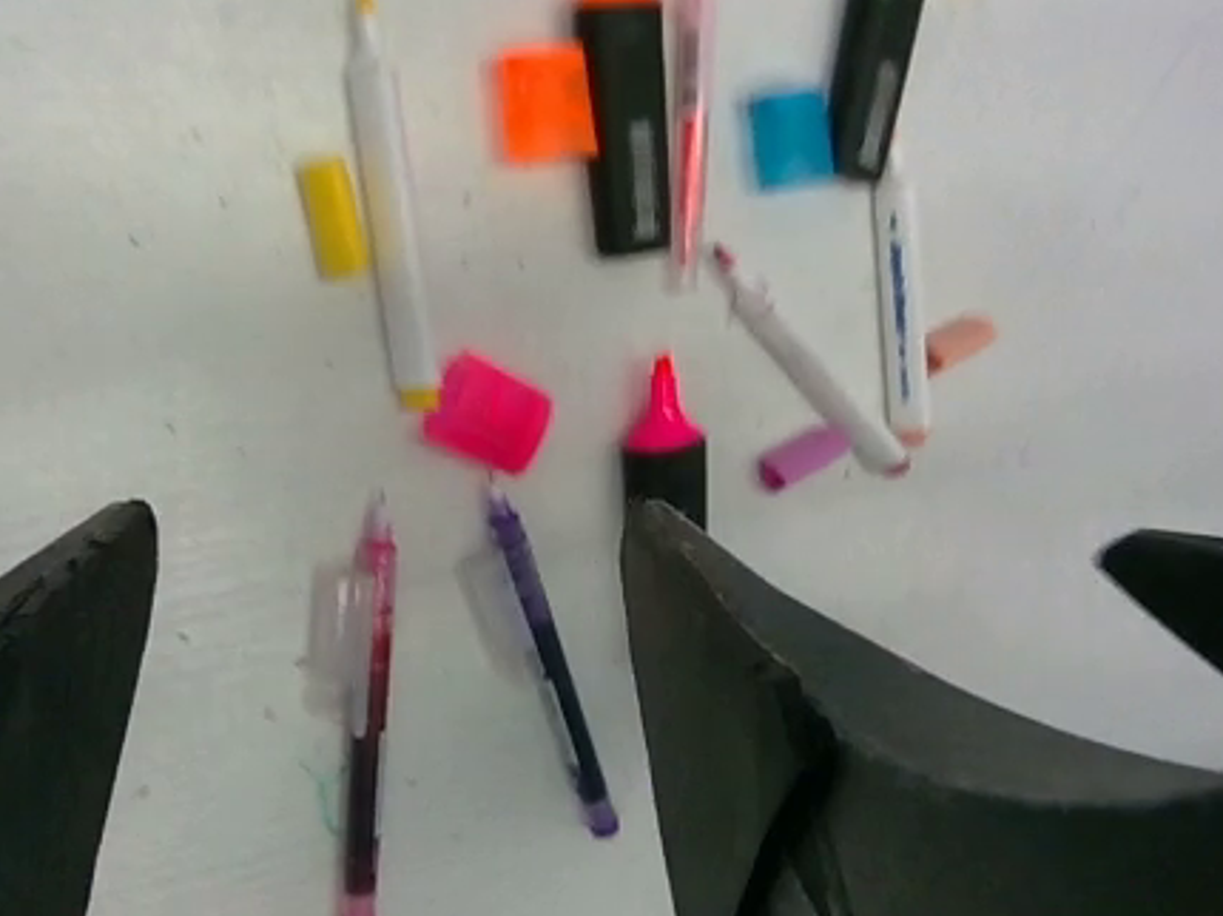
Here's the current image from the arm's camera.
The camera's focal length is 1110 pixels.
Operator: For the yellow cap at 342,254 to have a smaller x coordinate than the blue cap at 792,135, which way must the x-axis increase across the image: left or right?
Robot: Right
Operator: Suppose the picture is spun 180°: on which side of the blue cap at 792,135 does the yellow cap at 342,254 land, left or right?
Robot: Right
